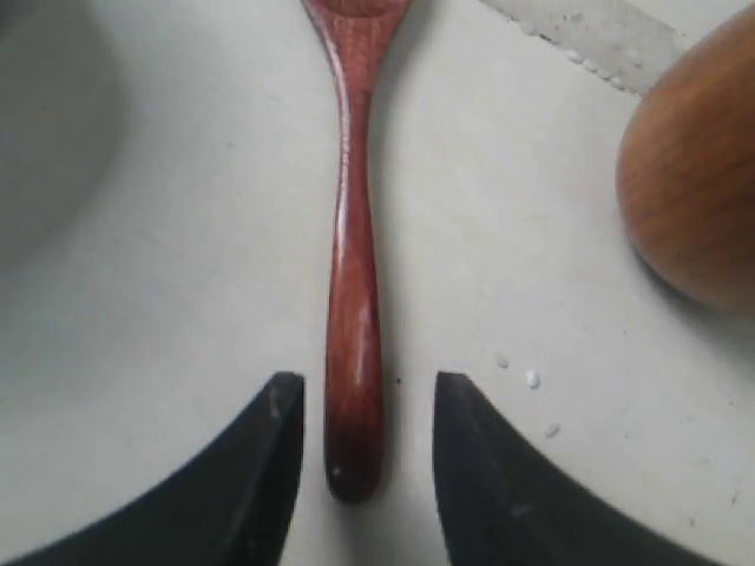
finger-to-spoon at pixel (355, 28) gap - 10.9 centimeters
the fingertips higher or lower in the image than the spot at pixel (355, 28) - lower
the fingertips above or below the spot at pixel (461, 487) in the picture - above
